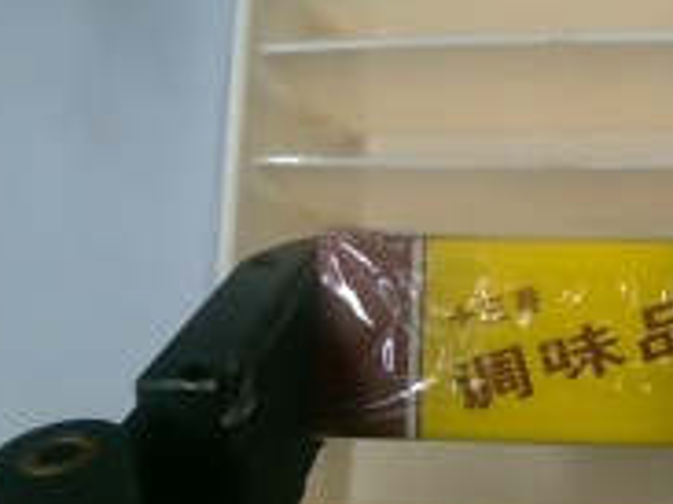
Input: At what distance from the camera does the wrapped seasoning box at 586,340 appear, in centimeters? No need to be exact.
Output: The camera is 7 cm from the wrapped seasoning box at 586,340.
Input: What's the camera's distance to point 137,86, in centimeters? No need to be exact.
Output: Roughly 25 cm.
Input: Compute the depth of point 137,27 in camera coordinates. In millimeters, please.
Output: Close to 254 mm.
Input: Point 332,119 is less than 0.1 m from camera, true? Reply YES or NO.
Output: NO.
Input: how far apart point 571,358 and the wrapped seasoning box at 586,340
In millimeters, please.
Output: Best guess: 2 mm.
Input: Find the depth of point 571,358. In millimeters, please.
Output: I'd estimate 72 mm.
